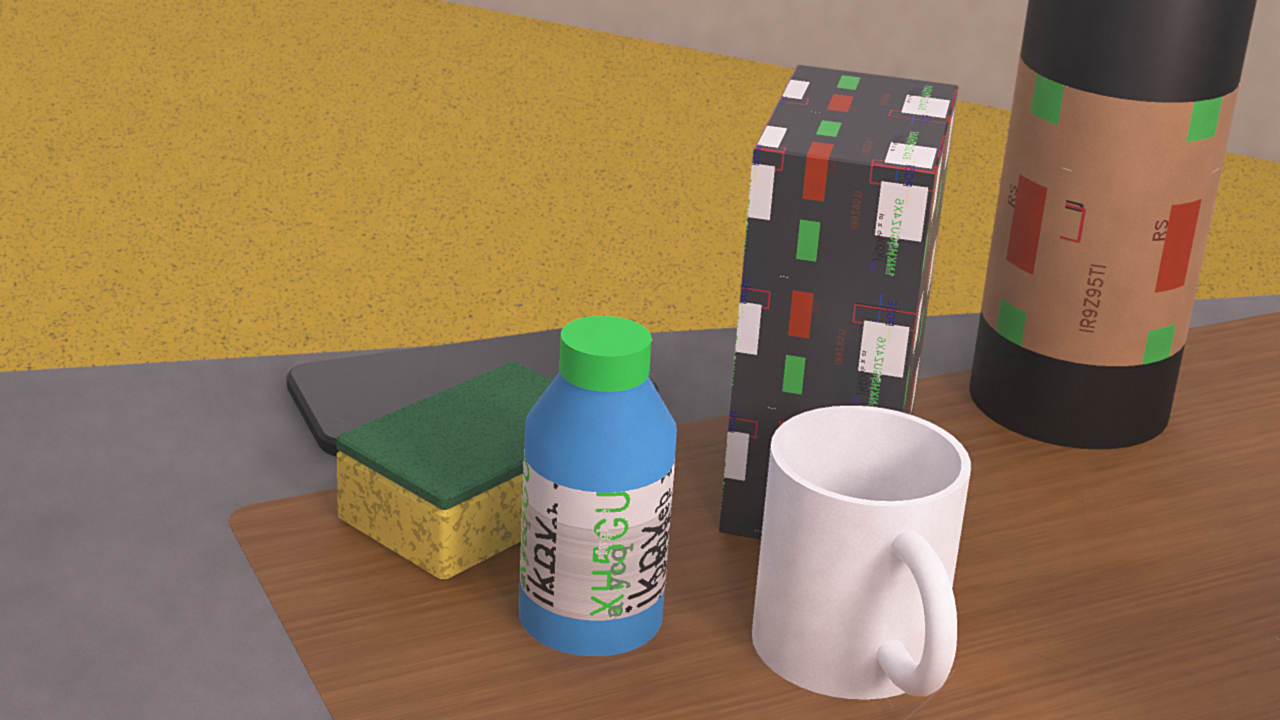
Guess how far the sponge at (443,472) is from the lens. Measure in m. Round it. Return JSON.
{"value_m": 0.70}
Which has the larger distance to the camera, the mug at (860,553) or the spot at pixel (657,342)? Return JSON.
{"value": "spot at pixel (657,342)"}
In this image, which is closer: the bottle at (597,495) or the spot at pixel (433,295)? Return JSON.
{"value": "bottle at (597,495)"}
How far from the camera would you say the box at (833,261) is in m? Round it. Return JSON.
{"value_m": 0.68}
